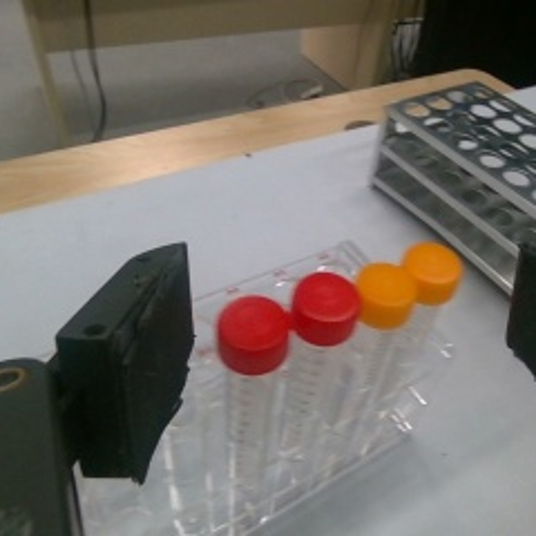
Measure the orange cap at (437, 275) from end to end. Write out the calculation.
Actual size ≈ 2.1 cm
Edge pixels: (424, 243), (447, 299)
Apparent size = √((447 - 424)² + (299 - 243)²) = 61 px
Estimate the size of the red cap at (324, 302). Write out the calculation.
Actual size ≈ 2.1 cm
Edge pixels: (324, 273), (324, 345)
Apparent size = 345 - 273 = 72 px
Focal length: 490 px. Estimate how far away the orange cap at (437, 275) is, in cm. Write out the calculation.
Distance = focal length × actual size / apparent size = 490 × 2.1 / 61 = 16.9 cm
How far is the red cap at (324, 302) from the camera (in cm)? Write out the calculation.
Distance = focal length × actual size / apparent size = 490 × 2.1 / 72 = 14.3 cm
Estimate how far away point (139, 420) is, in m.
0.07
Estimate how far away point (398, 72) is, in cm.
186.8
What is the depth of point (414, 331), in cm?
18.1
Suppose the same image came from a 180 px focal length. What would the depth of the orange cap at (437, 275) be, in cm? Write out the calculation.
Distance = focal length × actual size / apparent size = 180 × 2.1 / 61 = 6.2 cm
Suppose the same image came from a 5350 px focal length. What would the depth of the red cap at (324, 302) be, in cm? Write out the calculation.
Distance = focal length × actual size / apparent size = 5350 × 2.1 / 72 = 156.0 cm
